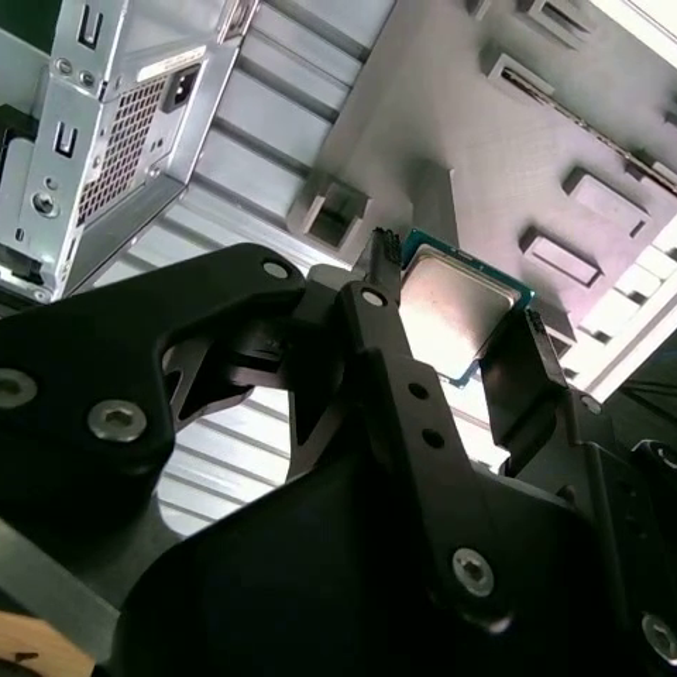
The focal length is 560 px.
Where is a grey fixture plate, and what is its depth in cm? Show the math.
Position in the image: (425, 105)
Opposite edges: (369, 59), (673, 215)
Span in the image = sqrt((673 - 369)**2 + (215 - 59)**2) = 342 px
Physical span ~ 21.5 cm
Distance from the camera = focal length * physical span / span in the image = 560 * 21.5 / 342 = 35.2 cm
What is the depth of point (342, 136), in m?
0.34
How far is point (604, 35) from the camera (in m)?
0.31
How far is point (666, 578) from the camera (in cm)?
7.8
